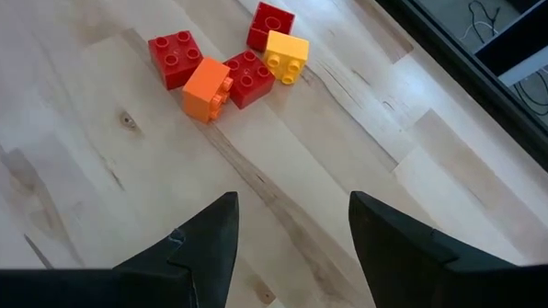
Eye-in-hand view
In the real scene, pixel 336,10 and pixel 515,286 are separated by 12.0 inches, point to point.
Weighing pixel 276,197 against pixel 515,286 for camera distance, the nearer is pixel 515,286.
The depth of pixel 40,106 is 7.7 inches.
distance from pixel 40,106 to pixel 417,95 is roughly 12.0 inches
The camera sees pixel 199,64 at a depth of 8.5 inches.
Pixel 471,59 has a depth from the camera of 11.7 inches.
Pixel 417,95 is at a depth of 11.2 inches.
